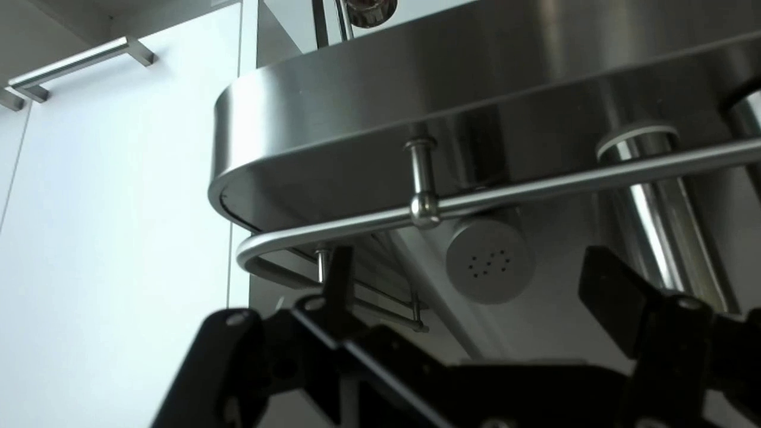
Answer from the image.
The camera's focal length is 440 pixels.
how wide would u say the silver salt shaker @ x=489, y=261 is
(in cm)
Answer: 3.5cm
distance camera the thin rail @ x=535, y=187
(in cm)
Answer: 16.3cm
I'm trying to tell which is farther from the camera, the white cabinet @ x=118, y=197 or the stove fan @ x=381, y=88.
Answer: the white cabinet
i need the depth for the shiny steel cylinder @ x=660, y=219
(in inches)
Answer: 7.0in
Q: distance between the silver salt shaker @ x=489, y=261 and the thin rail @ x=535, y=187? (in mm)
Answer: 35mm
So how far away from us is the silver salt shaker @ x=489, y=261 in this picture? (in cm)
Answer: 17.6cm
